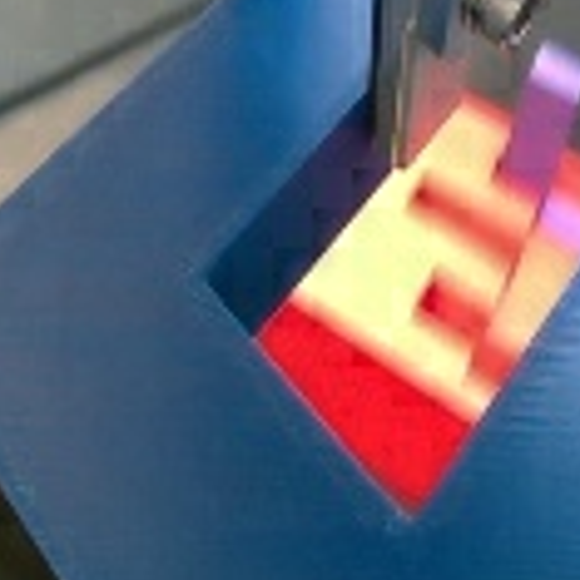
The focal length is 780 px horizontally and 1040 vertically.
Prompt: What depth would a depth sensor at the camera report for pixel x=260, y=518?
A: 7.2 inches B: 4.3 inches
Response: B

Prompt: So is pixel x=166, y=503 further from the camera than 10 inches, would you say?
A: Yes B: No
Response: B

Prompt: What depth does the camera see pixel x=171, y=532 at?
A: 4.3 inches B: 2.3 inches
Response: A

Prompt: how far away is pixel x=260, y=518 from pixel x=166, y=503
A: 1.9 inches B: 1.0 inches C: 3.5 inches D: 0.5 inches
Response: D

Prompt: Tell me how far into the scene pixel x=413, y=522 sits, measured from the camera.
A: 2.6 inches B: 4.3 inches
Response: B

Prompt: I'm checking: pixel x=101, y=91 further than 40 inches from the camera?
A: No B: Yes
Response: A

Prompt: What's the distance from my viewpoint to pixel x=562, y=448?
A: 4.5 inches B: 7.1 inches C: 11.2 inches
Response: A

